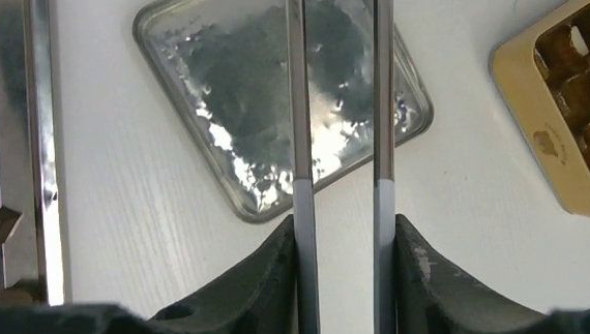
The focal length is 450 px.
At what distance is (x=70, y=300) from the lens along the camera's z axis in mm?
353

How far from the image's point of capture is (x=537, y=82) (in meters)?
0.33

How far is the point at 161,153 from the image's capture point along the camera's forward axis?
35.6cm

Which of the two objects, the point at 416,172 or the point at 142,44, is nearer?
the point at 142,44

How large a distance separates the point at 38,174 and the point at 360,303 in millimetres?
264

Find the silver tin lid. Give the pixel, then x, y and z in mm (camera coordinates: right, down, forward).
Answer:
[228,93], at (-51, -57, 358)

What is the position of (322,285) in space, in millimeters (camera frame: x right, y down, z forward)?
(24, 99, 373)

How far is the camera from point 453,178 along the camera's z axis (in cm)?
38.4

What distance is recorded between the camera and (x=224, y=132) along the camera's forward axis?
0.36m

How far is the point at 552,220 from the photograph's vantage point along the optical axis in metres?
0.40

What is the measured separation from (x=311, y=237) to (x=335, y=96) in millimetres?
259

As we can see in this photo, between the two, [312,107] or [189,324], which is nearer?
[189,324]

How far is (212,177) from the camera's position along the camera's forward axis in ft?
1.18

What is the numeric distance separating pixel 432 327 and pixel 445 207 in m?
0.34

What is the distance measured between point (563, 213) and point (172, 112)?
0.36m

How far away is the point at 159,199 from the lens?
35.7 cm

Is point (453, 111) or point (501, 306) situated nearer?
point (501, 306)

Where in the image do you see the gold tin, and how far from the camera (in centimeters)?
(543, 140), 36.2 centimeters

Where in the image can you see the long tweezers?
(295, 72)

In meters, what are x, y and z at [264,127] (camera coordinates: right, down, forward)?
(-0.023, -0.031, 0.362)

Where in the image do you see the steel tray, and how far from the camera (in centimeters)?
(47, 124), 34.2 centimeters
